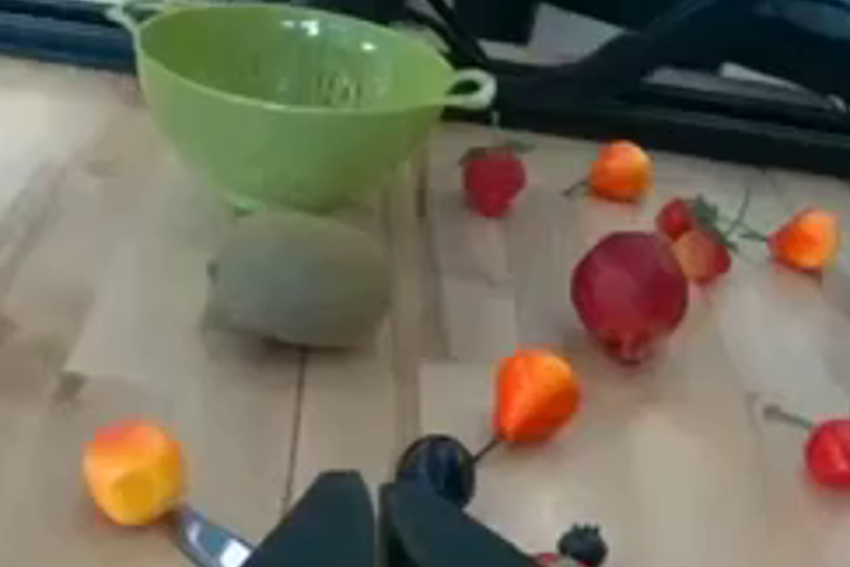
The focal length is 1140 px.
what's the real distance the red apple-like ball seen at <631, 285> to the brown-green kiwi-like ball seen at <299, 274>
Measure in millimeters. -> ~137mm.
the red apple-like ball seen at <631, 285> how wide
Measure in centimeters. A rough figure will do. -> ~4cm.
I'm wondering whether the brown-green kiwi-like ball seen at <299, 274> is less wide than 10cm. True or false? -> True.
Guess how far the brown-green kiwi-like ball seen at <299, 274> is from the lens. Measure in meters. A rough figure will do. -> ~0.43m.
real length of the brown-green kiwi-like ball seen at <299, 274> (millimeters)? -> ~69mm.
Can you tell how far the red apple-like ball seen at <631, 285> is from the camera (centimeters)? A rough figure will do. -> ~46cm.
